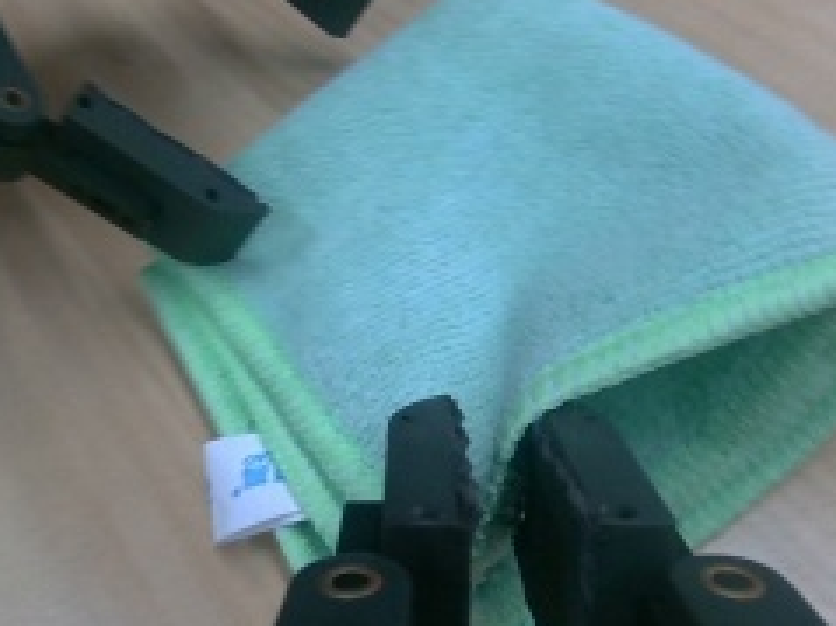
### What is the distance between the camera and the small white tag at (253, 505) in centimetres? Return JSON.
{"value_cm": 12.8}

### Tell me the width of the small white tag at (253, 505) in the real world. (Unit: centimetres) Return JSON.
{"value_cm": 1.3}

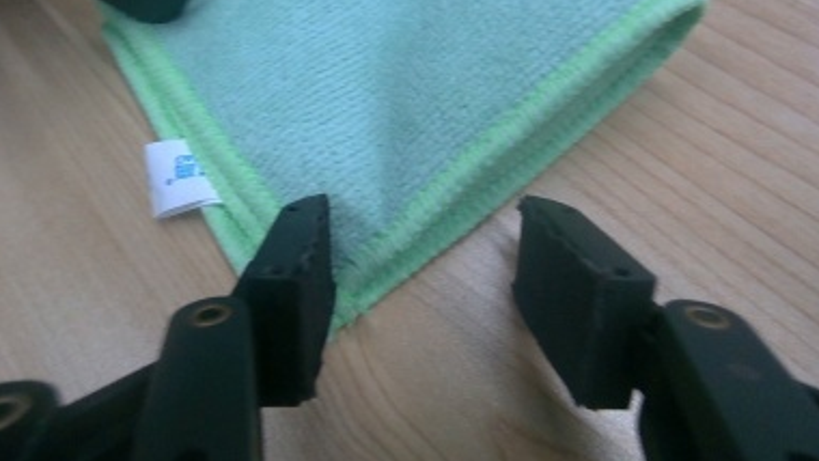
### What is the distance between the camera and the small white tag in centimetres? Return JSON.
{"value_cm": 12.5}

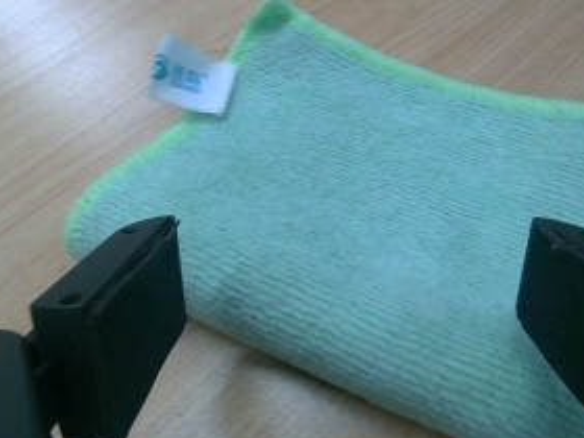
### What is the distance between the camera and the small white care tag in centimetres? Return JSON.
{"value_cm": 16.5}

